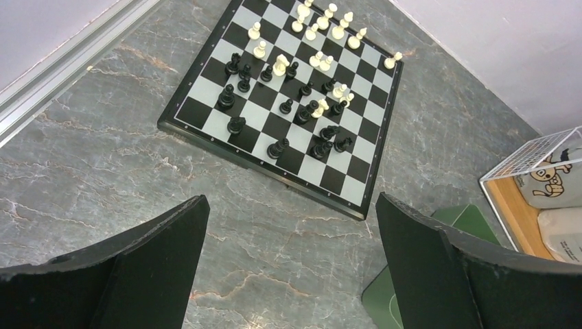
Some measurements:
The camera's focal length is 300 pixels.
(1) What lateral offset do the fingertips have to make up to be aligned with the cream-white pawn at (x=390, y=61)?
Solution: I'd say 156 millimetres to the right.
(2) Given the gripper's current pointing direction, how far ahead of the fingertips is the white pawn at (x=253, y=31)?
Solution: Looks like 304 millimetres.
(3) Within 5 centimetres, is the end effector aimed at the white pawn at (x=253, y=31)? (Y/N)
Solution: N
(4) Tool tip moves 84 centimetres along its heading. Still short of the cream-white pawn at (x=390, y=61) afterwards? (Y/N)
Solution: N
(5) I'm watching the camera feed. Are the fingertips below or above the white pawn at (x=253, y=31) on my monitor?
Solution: In the 2D image, the fingertips are below the white pawn at (x=253, y=31).
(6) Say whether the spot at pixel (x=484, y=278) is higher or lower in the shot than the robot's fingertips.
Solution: In the shot, the spot at pixel (x=484, y=278) appears lower than the robot's fingertips.
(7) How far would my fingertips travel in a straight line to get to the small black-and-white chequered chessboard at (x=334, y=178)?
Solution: The fingertips are 246 millimetres from the small black-and-white chequered chessboard at (x=334, y=178).
